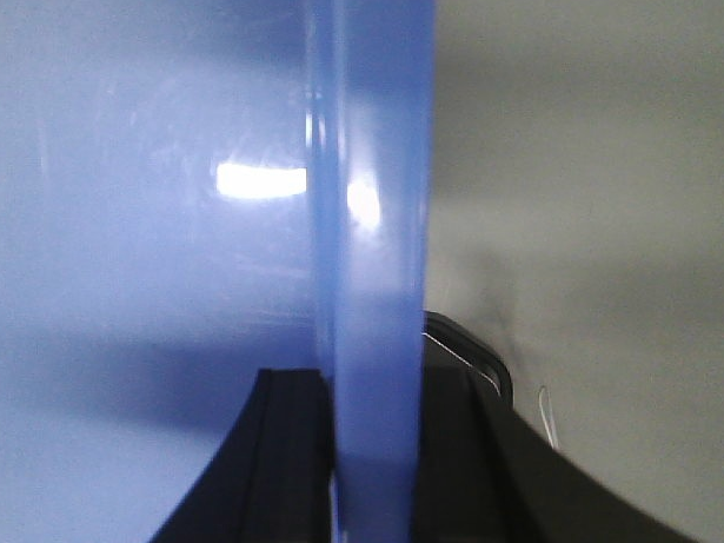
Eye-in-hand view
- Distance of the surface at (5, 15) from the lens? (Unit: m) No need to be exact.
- roughly 0.14 m
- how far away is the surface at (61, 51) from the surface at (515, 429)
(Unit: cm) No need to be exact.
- roughly 12 cm
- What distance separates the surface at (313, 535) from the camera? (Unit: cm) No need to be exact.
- roughly 7 cm
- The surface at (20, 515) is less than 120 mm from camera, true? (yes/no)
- no
